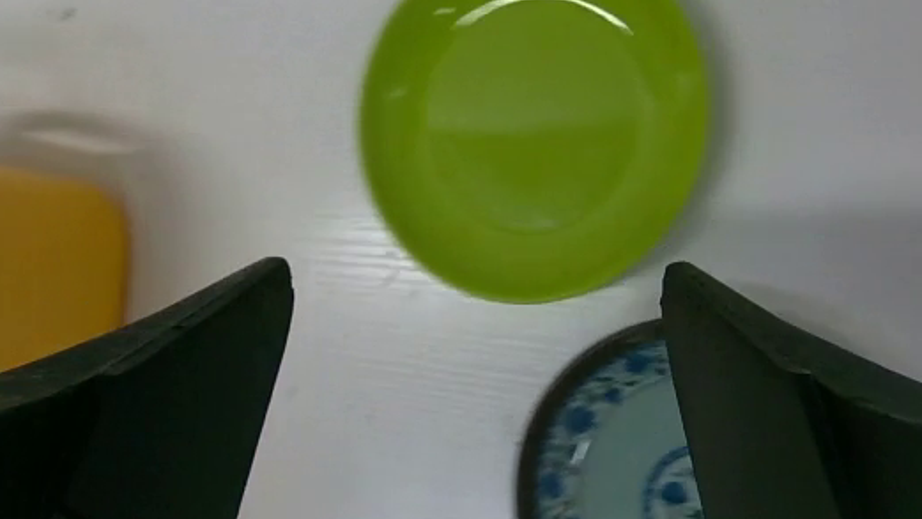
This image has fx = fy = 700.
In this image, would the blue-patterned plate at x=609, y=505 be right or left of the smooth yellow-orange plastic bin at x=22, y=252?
Right.

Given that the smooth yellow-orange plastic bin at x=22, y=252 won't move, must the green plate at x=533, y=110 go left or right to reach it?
Left.

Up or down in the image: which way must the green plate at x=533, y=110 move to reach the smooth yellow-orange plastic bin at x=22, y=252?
Down.

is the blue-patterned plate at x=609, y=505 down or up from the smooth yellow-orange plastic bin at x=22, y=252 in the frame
Down.

